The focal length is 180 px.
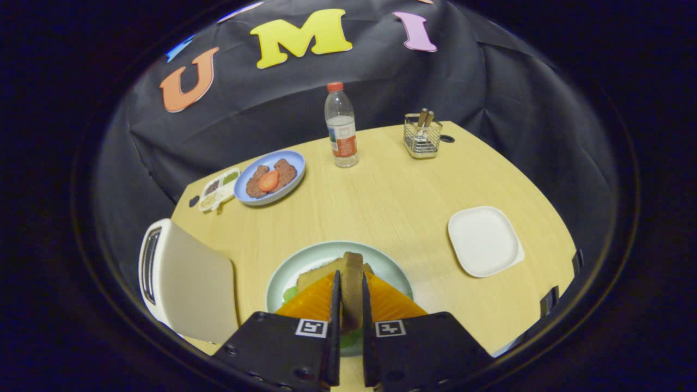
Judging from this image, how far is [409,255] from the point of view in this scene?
0.245 metres

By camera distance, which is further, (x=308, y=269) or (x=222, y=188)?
(x=222, y=188)

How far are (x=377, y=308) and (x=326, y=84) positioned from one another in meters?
0.717

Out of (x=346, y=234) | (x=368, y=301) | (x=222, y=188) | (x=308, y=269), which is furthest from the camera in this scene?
(x=222, y=188)

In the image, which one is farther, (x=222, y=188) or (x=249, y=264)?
(x=222, y=188)

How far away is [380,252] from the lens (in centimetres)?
22.4

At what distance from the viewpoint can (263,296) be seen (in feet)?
0.684

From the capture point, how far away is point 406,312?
0.077 m

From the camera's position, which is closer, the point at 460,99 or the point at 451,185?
the point at 451,185

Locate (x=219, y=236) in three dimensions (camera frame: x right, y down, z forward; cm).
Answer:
(-30.4, 9.3, 30.3)

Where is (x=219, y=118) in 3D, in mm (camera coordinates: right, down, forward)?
(-531, -369, 457)

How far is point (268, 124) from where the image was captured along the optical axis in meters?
0.562

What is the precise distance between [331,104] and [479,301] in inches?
18.87

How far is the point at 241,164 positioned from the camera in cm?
51.3

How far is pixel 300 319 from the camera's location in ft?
0.206

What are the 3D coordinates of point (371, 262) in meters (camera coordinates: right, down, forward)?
(0.025, 0.099, 0.228)

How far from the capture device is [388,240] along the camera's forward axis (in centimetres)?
27.0

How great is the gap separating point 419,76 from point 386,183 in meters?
0.628

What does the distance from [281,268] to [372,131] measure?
54.4cm

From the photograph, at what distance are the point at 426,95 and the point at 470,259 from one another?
0.775 m

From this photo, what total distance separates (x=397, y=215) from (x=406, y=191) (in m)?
0.073

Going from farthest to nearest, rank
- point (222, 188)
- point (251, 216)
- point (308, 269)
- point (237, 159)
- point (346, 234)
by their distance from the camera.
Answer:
1. point (237, 159)
2. point (222, 188)
3. point (251, 216)
4. point (346, 234)
5. point (308, 269)

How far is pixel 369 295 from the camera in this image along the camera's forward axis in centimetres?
9.9
